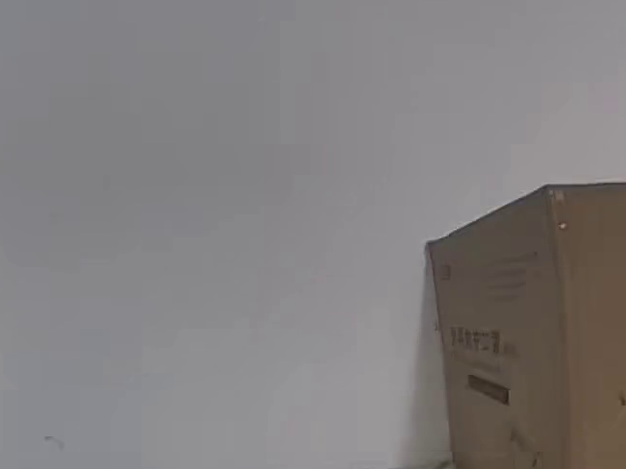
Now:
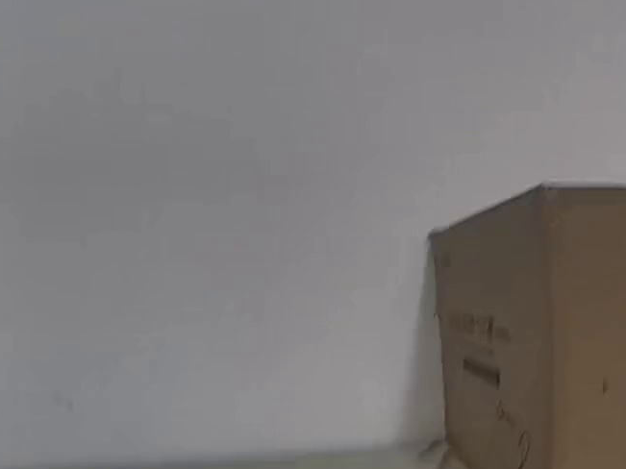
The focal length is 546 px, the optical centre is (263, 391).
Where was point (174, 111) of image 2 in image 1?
[155, 132]
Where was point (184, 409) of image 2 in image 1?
[179, 442]
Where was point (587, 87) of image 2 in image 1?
[578, 87]
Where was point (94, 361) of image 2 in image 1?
[84, 396]
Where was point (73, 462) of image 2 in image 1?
out of view
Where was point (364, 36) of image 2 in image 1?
[347, 45]
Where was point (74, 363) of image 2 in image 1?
[63, 399]
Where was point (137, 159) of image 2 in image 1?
[119, 184]
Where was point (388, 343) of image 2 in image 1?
[388, 363]
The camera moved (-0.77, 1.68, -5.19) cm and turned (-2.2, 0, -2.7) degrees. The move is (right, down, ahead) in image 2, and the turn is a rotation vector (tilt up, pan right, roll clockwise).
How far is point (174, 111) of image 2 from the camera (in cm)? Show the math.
Match in image 1: (155, 132)
Lens distortion: too large to triangulate
Estimated depth ~ 118.2 cm
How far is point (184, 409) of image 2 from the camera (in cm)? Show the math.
Match in image 1: (179, 442)
Lens distortion: small
Corrected for the turn = (179, 442) rotated by (2.2, 0, 2.7) degrees = (177, 417)
Disparity in y = 417 - 409 = 8 px, too small to triangulate
Estimated depth ~ 130.2 cm
